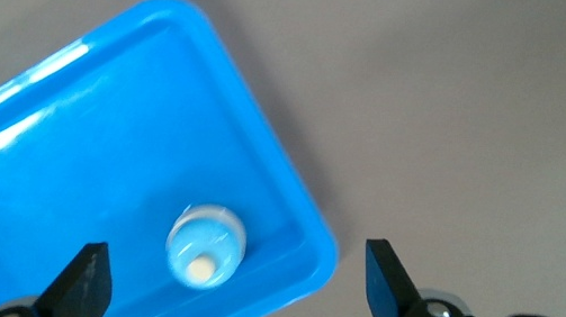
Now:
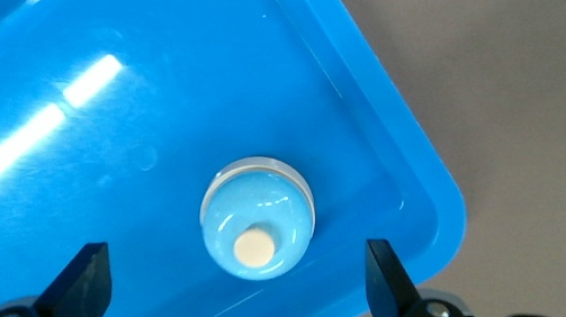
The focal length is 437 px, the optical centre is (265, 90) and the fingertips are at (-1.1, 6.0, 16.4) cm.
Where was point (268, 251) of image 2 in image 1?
[210, 271]
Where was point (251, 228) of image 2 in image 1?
[200, 255]
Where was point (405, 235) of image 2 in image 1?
[297, 267]
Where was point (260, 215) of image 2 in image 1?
[207, 247]
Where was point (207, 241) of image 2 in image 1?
[169, 262]
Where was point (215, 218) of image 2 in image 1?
[177, 247]
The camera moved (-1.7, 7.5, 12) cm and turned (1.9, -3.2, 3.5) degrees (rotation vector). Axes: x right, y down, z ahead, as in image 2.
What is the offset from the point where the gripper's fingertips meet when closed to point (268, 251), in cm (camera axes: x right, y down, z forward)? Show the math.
Match in image 1: (210, 271)
Lens distortion: small
Corrected for the turn = (210, 271) rotated by (-1.9, 3.2, -3.5) degrees = (246, 290)
Disparity in y = 290 - 251 = 39 px
Pixels from centre = 290 - 90 = 200 px
Depth = (focal length * move down - pixels from centre * move ahead) / disparity = (437 * 7.5 - 200 * 12) / 39 = (3277.5 - 2400) / 39 = 877.5 / 39 = 22.5 cm
Right of the camera = (x - centre x) * depth / focal length = (268 - 265) * 22.5 / 437 = 0.2 cm
Down from the camera = (y - centre y) * depth / focal length = (251 - 90) * 22.5 / 437 = 8.3 cm
From the fingertips = (right, down, depth) - fingertips = (0.2, 8.3, 22.5) - (-1.1, 6.0, 16.4) = (1.3, 2.3, 6.1) cm
Between the fingers? no
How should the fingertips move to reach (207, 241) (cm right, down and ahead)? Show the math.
Match in image 1: (169, 262)
Lens distortion: small
Corrected for the turn = (169, 262) rotated by (-1.9, 3.2, -3.5) degrees = (204, 282)
Disparity in y = 282 - 241 = 41 px
Pixels from centre = 282 - 90 = 192 px
Depth = (focal length * move down - pixels from centre * move ahead) / disparity = (437 * 7.5 - 192 * 12) / 41 = (3277.5 - 2304) / 41 = 973.5 / 41 = 23.7 cm
Right of the camera = (x - centre x) * depth / focal length = (207 - 265) * 23.7 / 437 = -3.1 cm
Down from the camera = (y - centre y) * depth / focal length = (241 - 90) * 23.7 / 437 = 8.2 cm
From the fingertips = (right, down, depth) - fingertips = (-3.1, 8.2, 23.7) - (-1.1, 6.0, 16.4) = (-2.0, 2.2, 7.3) cm
Between the fingers? no
